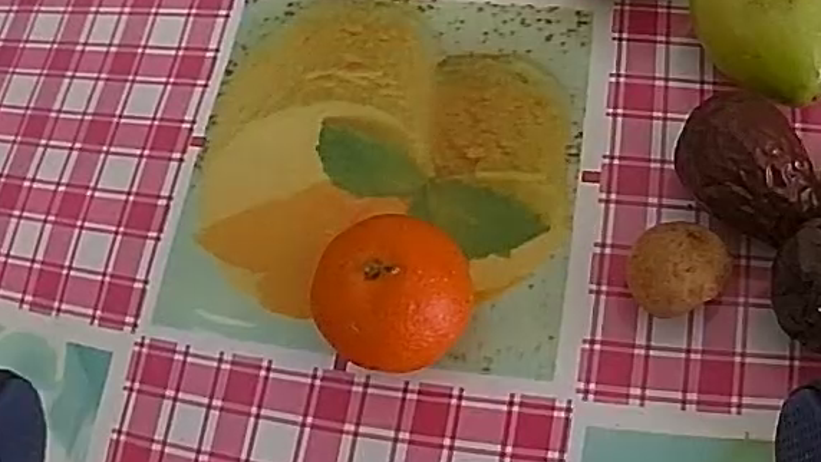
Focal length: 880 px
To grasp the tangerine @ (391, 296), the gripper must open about 3.8 centimeters.
